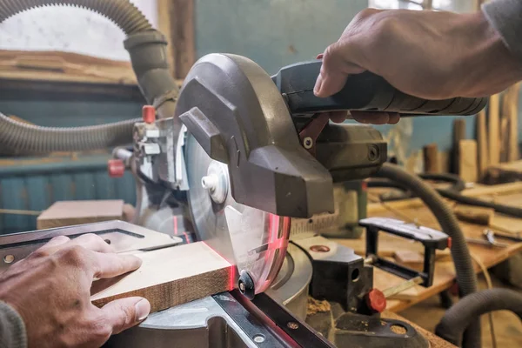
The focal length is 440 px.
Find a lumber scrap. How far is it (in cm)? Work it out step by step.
Pixel: (170, 277)
Endpoints: (92, 292), (233, 266)
Span in pixels = √((233 - 92)² + (292 - 266)²) = 143 px
Actual span ≈ 17.3 cm
Distance = focal length · actual span / span in pixels = 440 · 17.3 / 143 = 53.2 cm
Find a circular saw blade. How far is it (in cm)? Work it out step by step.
Pixel: (235, 224)
Endpoints: (184, 150), (275, 276)
Span in pixels = √((275 - 184)² + (276 - 150)²) = 155 px
Actual span ≈ 19.0 cm
Distance = focal length · actual span / span in pixels = 440 · 19.0 / 155 = 53.9 cm
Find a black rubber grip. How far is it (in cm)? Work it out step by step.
Pixel: (361, 96)
Endpoints: (274, 82), (483, 108)
Span in pixels = √((483 - 274)² + (108 - 82)²) = 211 px
Actual span ≈ 20.7 cm
Distance = focal length · actual span / span in pixels = 440 · 20.7 / 211 = 43.2 cm
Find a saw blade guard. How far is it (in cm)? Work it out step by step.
Pixel: (257, 244)
Endpoints: (249, 207), (267, 288)
Span in pixels = √((267 - 249)² + (288 - 207)²) = 83 px
Actual span ≈ 9.7 cm
Distance = focal length · actual span / span in pixels = 440 · 9.7 / 83 = 51.4 cm
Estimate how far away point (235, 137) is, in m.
0.461
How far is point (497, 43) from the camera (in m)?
0.329
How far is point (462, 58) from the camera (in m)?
0.338
